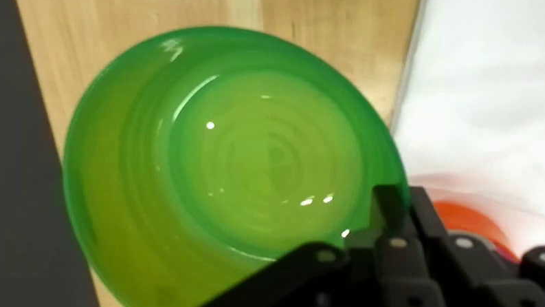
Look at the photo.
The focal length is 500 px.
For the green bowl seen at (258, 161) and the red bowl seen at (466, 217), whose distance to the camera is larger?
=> red bowl
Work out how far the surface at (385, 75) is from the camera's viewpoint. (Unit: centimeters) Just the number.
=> 34.2
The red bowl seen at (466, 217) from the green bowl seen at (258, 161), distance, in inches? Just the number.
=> 8.1
